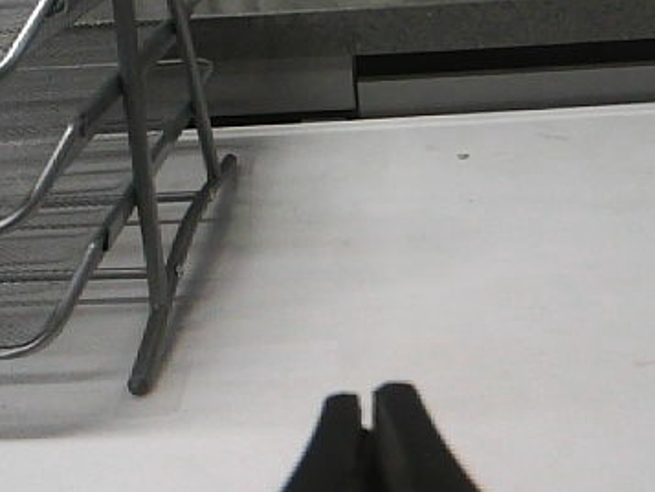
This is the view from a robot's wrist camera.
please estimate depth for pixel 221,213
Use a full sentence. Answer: The estimated depth of pixel 221,213 from the camera is 24.3in.
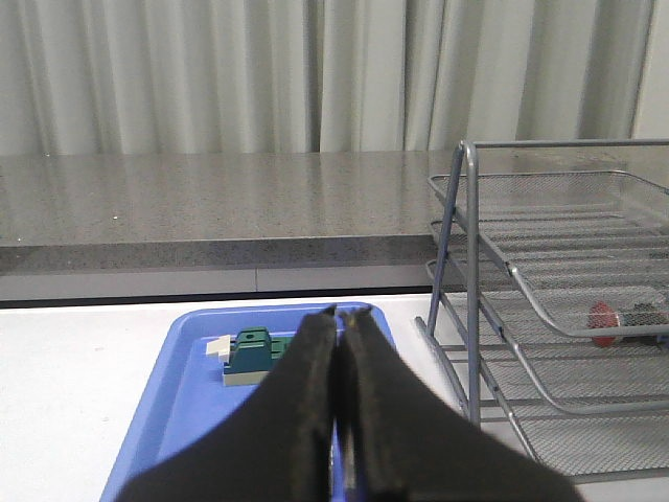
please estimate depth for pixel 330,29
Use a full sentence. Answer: The estimated depth of pixel 330,29 from the camera is 45.5in.
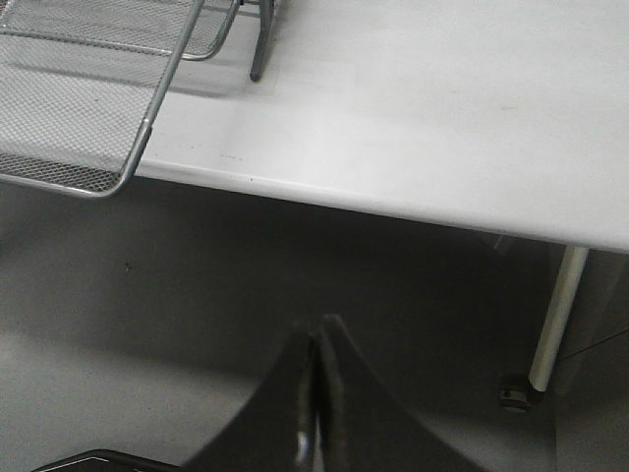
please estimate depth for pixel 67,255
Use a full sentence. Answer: The estimated depth of pixel 67,255 from the camera is 47.9in.
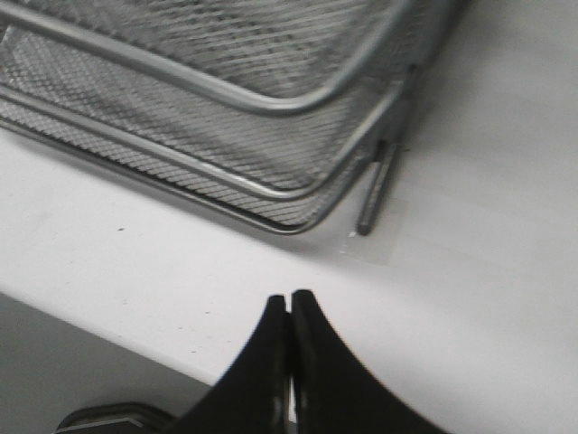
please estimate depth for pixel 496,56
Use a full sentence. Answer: The estimated depth of pixel 496,56 from the camera is 11.3in.
